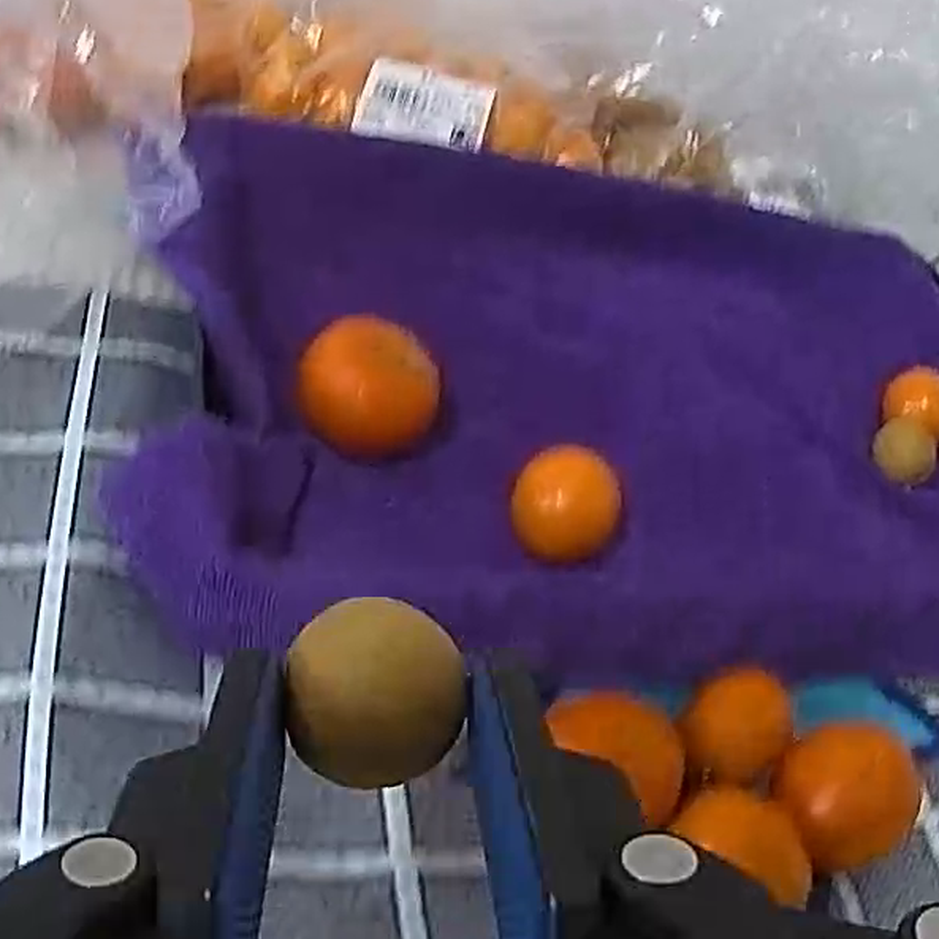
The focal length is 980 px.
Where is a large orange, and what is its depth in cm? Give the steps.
Location: (366, 377)
Edge pixels: (298, 387), (439, 387)
Span in pixels = 439 - 298 = 141 px
Physical span ~ 4.0 cm
Distance from the camera = focal length * physical span / span in pixels = 980 * 4.0 / 141 = 27.8 cm
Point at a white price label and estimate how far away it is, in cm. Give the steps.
Location: (418, 105)
Edge pixels: (362, 94), (488, 115)
Span in pixels = sqrt((488 - 362)**2 + (115 - 94)**2) = 128 px
Physical span ~ 5.6 cm
Distance from the camera = focal length * physical span / span in pixels = 980 * 5.6 / 128 = 42.9 cm
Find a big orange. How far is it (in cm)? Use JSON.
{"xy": [735, 827], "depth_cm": 20.6}
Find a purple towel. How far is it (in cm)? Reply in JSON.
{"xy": [708, 341], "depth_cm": 37.2}
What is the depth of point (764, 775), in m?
0.226
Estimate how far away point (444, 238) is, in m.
0.369
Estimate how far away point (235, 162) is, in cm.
33.6
